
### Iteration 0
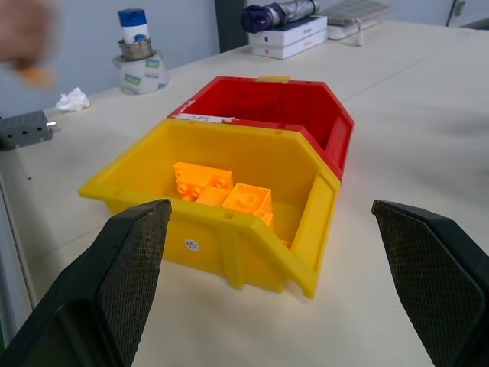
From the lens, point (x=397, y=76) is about 53.6cm away.
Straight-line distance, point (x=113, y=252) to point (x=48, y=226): 29.2cm.

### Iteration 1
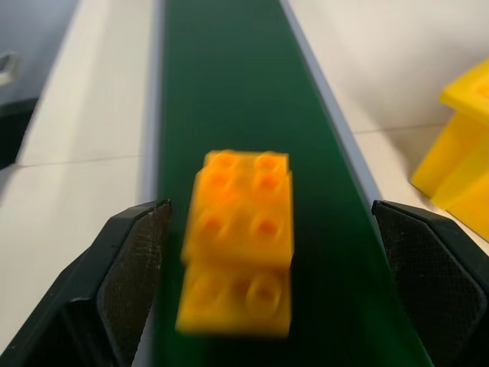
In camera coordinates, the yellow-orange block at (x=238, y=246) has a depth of 8.6cm.
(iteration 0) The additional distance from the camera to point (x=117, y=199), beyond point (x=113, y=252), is 14.6cm.
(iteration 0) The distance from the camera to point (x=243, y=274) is 21.7cm.
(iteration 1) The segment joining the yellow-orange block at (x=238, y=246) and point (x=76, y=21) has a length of 36.5cm.
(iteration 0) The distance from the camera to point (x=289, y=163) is 26.8cm.
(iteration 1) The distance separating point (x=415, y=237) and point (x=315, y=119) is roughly 7.9cm.
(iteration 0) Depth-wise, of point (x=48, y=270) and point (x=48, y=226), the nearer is point (x=48, y=270).
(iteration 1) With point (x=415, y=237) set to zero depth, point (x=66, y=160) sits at 12.3cm.
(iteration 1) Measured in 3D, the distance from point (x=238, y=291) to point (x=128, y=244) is 3.3cm.
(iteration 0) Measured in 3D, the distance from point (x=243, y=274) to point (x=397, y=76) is 49.3cm.
